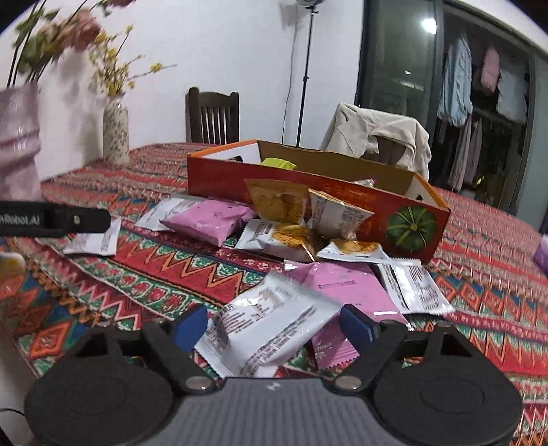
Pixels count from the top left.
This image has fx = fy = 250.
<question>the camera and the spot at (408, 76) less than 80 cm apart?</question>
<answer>no</answer>
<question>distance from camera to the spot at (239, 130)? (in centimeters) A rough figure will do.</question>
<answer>Somewhere near 125 cm.</answer>
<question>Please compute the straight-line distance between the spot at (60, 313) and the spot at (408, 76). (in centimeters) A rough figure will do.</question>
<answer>My estimate is 238 cm.</answer>
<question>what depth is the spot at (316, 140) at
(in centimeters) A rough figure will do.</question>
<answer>The depth is 184 cm.</answer>
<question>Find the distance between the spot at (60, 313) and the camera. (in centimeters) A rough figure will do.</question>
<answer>I'd say 14 cm.</answer>
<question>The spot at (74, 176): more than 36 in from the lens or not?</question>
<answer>no</answer>
